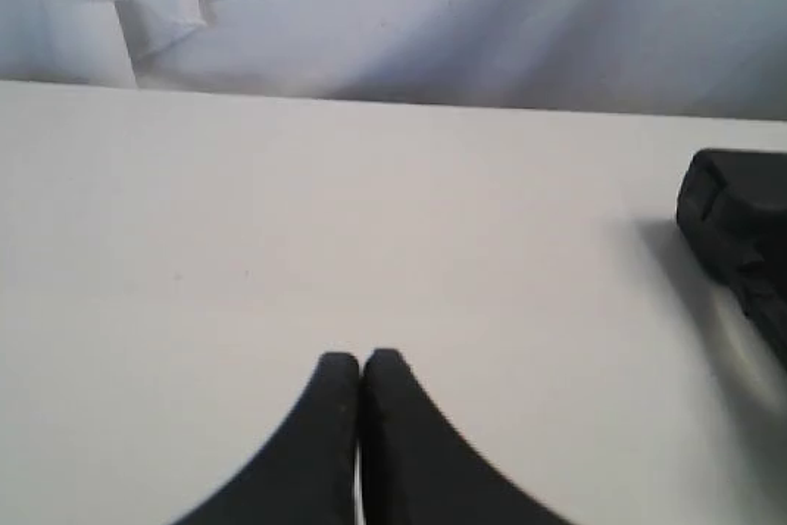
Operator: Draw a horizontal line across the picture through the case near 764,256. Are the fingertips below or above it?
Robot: below
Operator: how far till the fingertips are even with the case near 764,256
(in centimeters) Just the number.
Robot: 28.5
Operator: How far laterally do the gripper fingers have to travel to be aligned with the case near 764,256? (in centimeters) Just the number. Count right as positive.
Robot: 23.0
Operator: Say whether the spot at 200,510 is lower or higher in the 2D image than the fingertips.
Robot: lower
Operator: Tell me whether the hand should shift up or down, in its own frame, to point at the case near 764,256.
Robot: down
